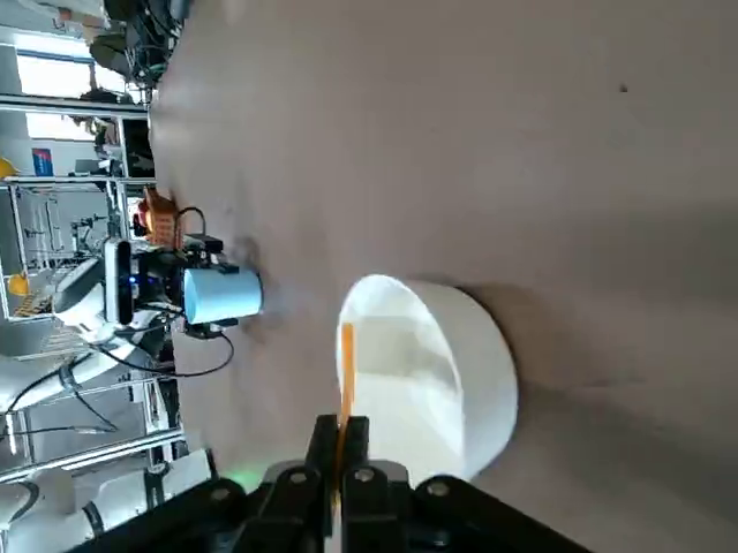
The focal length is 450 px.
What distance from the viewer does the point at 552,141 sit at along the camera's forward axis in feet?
0.605

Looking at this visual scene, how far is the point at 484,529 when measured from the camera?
87 millimetres

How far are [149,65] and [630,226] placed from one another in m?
1.189

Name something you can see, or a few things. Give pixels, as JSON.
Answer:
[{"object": "plate", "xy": [444, 368]}]

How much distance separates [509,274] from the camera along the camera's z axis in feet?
0.695

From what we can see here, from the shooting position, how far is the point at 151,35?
1007 mm

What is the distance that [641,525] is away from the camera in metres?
0.169

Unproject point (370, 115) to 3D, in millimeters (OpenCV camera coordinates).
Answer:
(0, -110, 302)

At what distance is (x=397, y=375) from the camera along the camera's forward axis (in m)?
0.276

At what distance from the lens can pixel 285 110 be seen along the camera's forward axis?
435mm

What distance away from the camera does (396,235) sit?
291 mm

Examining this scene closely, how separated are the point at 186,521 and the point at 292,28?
1.362ft

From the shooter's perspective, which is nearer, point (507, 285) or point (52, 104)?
point (507, 285)

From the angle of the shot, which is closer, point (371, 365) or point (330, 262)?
point (371, 365)

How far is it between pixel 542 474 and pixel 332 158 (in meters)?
0.265

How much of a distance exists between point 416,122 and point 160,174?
1247 millimetres

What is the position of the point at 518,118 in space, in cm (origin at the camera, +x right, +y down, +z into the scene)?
(6.6, -7.2, 19.8)

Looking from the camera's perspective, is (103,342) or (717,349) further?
(103,342)
